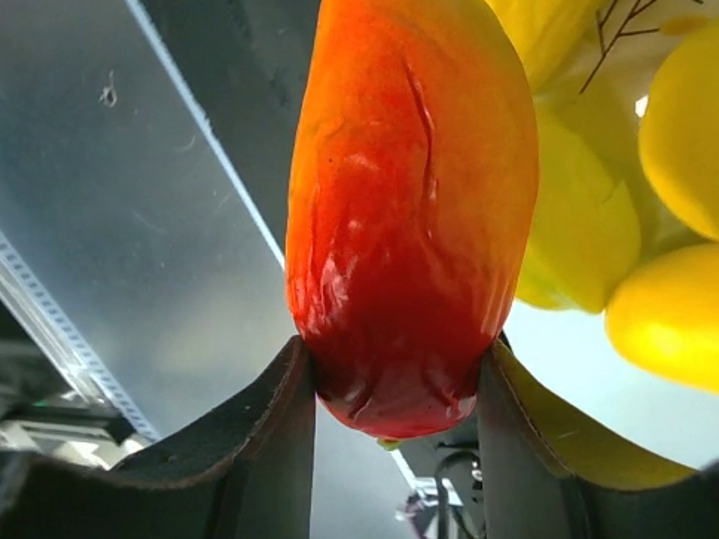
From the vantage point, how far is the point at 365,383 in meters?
0.125

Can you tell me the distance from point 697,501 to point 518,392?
0.064 m

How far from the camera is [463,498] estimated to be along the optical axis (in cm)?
40.7

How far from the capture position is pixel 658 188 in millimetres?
176

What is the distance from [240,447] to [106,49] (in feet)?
1.107

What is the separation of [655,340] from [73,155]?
1.308 feet

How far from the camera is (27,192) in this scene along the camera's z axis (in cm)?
49.6

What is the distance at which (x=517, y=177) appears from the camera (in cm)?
11.7

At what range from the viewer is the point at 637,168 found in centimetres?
21.2

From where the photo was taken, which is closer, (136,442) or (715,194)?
(715,194)

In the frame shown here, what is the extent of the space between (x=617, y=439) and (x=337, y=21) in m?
0.090

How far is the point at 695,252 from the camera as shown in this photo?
0.645 ft

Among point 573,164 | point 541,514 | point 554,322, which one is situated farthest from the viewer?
point 554,322

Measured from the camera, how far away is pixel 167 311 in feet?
1.588

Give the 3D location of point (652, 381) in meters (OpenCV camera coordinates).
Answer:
(0.145, 0.055, 0.280)

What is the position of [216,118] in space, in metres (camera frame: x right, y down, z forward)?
(-0.079, -0.084, 0.332)

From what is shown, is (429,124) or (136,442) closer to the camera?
(429,124)

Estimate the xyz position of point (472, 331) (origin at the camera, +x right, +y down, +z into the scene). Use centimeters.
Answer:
(2.4, 1.3, 12.4)

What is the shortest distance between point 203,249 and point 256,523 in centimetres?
35.5

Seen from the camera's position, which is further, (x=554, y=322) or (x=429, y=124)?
(x=554, y=322)

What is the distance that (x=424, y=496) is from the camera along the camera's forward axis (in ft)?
1.413

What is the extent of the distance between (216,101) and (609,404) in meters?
0.267

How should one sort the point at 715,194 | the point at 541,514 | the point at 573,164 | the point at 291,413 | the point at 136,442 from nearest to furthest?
the point at 541,514 → the point at 291,413 → the point at 715,194 → the point at 573,164 → the point at 136,442
